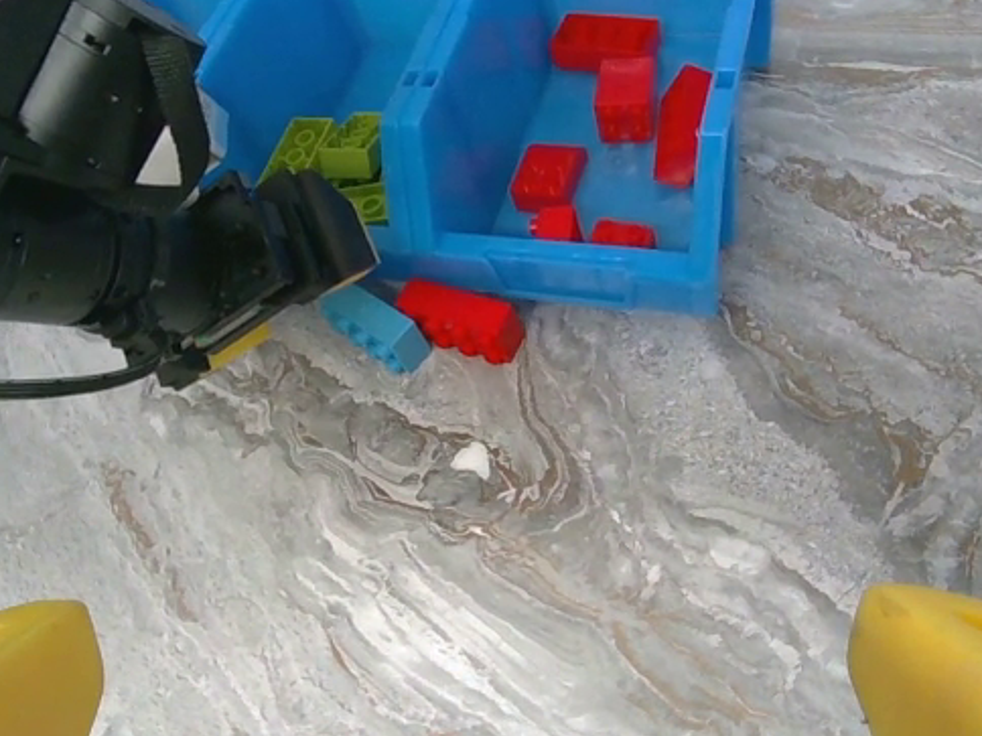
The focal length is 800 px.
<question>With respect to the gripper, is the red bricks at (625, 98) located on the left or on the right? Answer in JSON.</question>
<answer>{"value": "right"}</answer>
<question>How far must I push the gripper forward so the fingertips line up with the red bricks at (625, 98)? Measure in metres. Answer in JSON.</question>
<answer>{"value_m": 0.400}</answer>
